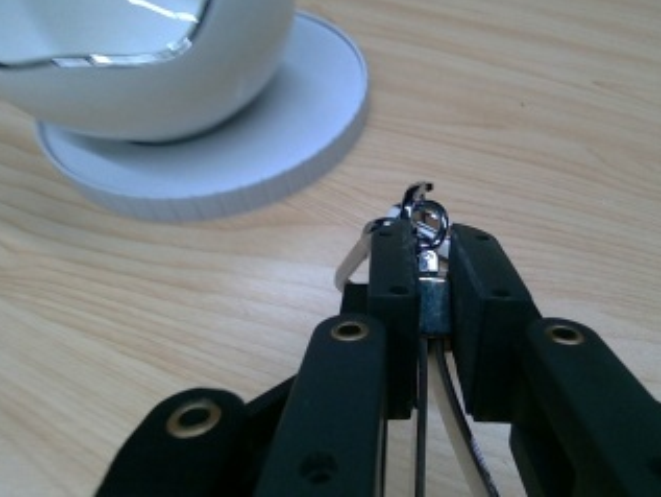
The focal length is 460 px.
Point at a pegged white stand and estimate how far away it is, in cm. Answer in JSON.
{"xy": [213, 176], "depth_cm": 20.0}
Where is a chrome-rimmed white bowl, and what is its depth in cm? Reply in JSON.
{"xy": [128, 67], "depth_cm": 15.5}
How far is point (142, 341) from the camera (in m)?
0.169
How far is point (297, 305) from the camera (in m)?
0.179
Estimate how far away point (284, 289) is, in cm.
18.3
